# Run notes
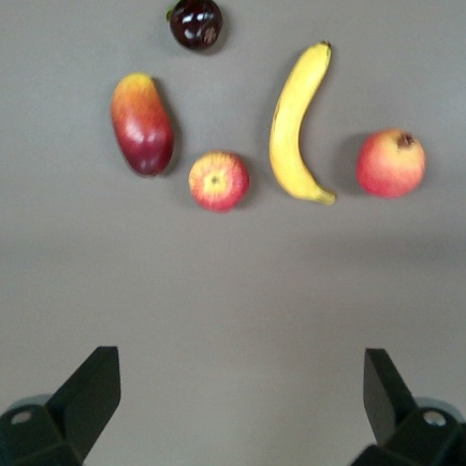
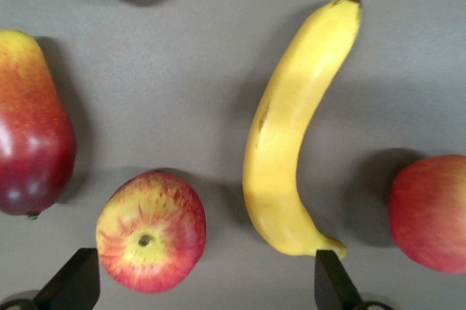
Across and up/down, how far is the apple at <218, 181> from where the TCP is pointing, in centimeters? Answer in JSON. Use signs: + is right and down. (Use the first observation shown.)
{"right_cm": -4.7, "down_cm": -7.1}
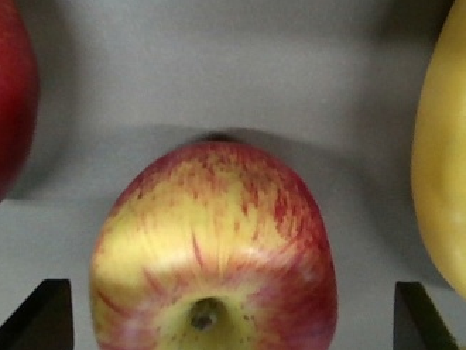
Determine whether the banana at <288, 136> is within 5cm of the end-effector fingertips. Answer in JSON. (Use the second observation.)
{"estimate": false}
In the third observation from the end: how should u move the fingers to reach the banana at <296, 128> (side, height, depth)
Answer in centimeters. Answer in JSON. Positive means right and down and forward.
{"right_cm": 4.4, "down_cm": -13.3, "forward_cm": 33.9}
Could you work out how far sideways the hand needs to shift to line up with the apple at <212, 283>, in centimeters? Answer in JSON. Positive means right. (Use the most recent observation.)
{"right_cm": -0.3}
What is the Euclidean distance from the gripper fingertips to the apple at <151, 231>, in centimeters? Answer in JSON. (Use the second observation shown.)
{"estimate_cm": 7.2}
